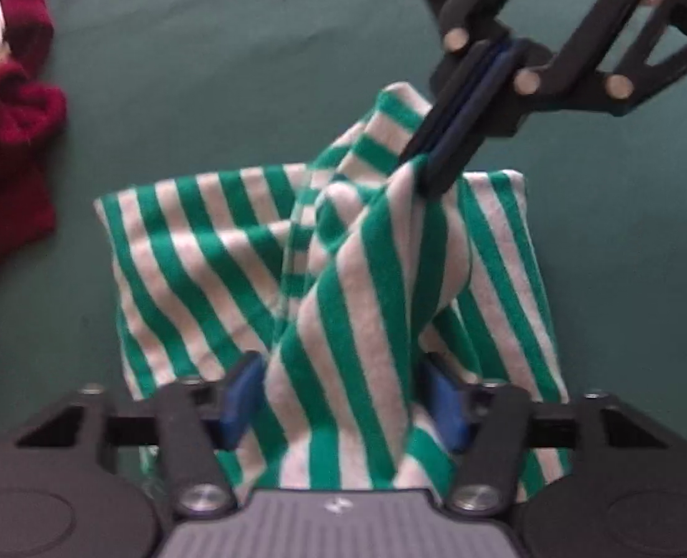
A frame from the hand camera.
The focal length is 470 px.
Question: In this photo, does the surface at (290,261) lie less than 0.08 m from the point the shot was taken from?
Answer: nope

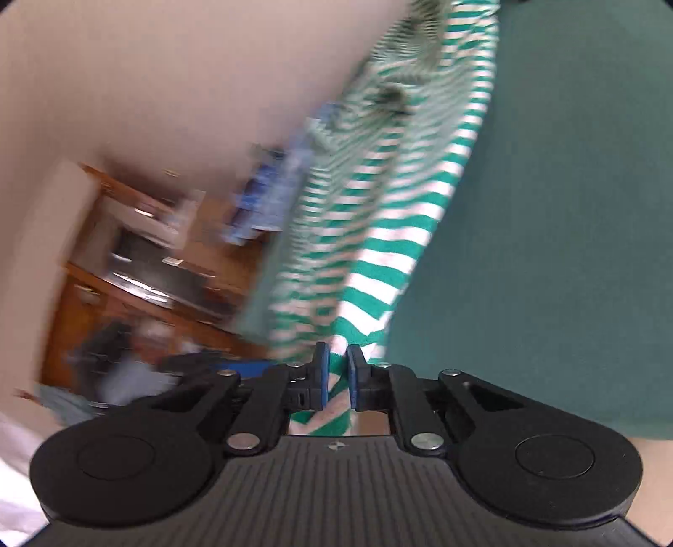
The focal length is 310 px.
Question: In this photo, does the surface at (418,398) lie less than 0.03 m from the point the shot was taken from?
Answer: nope

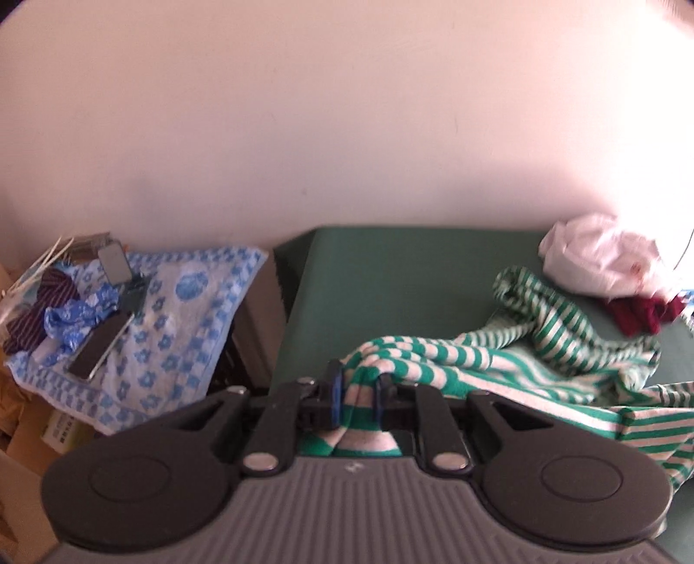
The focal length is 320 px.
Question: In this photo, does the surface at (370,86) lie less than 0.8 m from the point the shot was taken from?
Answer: yep

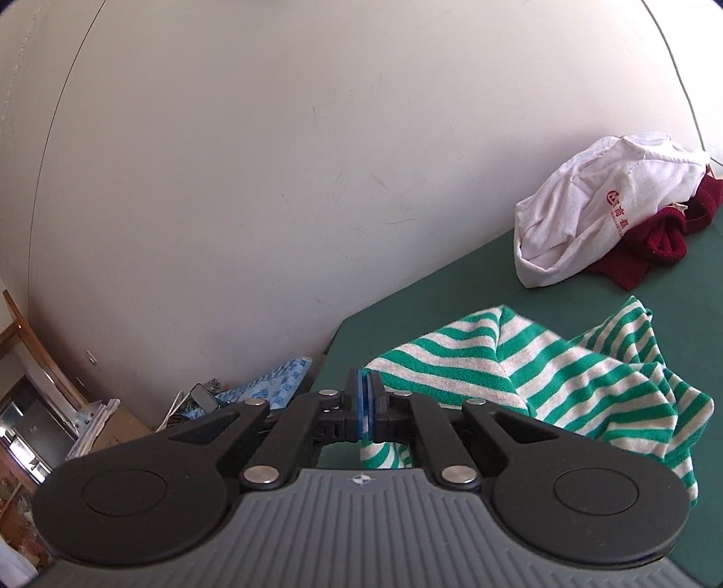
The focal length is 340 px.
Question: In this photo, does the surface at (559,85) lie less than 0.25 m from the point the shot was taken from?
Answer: nope

